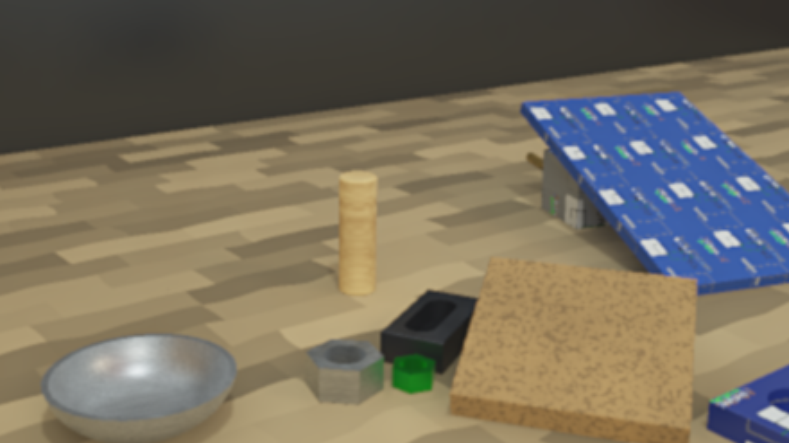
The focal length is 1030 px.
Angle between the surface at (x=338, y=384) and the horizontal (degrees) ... 90
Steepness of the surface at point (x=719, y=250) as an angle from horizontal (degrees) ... 19
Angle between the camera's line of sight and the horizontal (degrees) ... 18
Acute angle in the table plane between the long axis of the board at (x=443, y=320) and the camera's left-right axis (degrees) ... 66
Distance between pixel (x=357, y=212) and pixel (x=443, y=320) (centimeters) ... 8
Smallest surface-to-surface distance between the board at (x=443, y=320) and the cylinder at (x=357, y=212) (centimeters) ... 4
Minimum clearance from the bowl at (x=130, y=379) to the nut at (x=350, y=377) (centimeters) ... 4
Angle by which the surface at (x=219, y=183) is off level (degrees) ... 0
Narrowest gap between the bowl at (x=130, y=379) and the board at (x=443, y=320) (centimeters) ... 8
